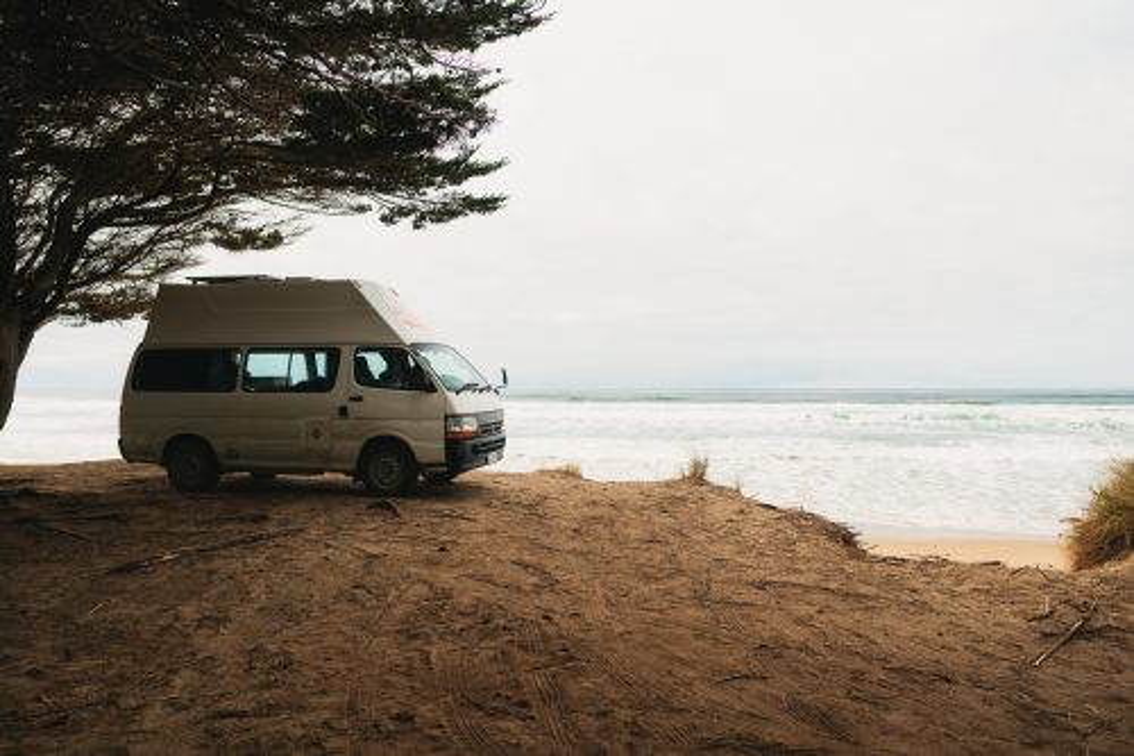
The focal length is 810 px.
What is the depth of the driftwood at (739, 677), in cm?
534.6
